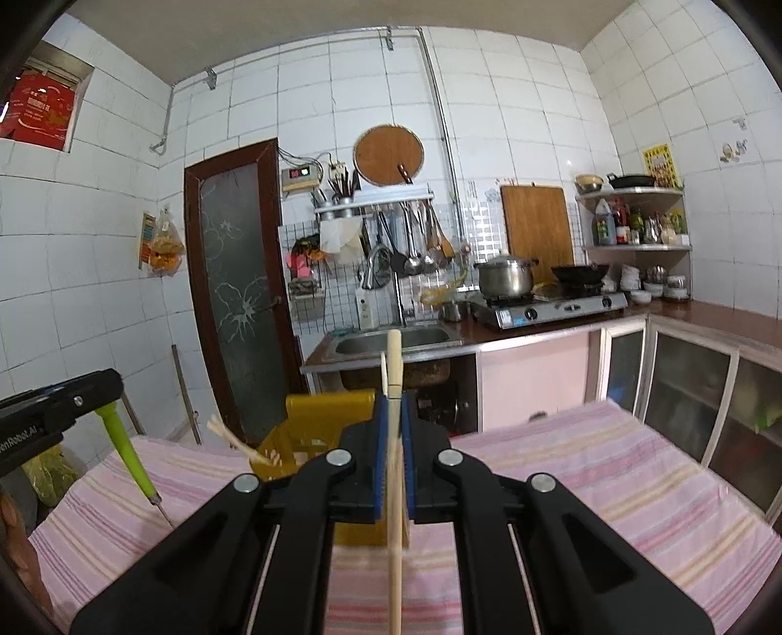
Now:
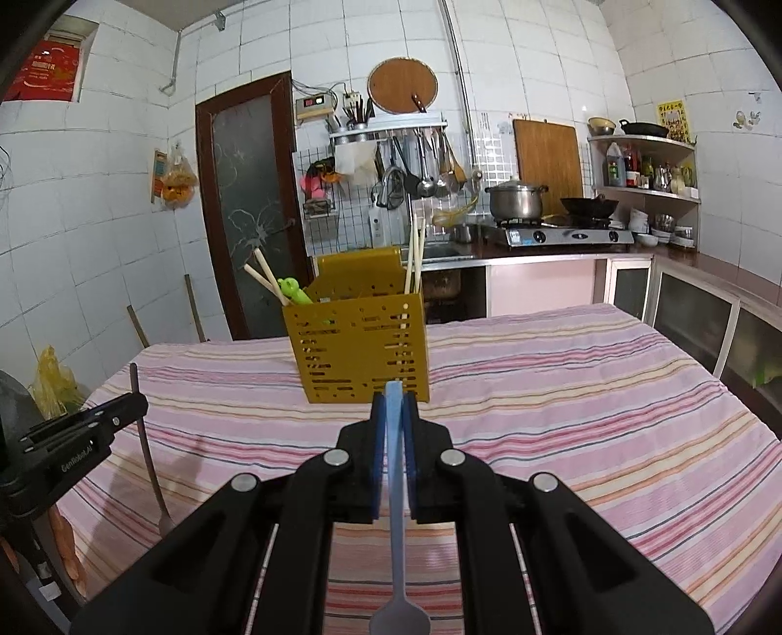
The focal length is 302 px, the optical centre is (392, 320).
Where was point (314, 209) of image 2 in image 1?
[299, 289]
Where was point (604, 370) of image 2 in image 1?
[598, 497]
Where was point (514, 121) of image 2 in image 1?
[502, 187]
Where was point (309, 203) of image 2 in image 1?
[294, 283]
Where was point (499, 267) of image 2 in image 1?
[490, 352]
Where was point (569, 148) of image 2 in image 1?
[558, 211]
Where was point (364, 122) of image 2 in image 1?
[350, 196]
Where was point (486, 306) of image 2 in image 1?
[477, 396]
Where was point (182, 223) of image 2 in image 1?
[169, 292]
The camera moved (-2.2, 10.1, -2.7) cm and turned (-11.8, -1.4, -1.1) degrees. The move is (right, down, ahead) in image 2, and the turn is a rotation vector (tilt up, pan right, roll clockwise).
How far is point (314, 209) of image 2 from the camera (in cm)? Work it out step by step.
In image 1: (299, 289)
Lens distortion: too large to triangulate
Depth: about 133.2 cm
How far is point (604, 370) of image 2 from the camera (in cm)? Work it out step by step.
In image 1: (598, 497)
Lens distortion: too large to triangulate
Depth: about 31.6 cm
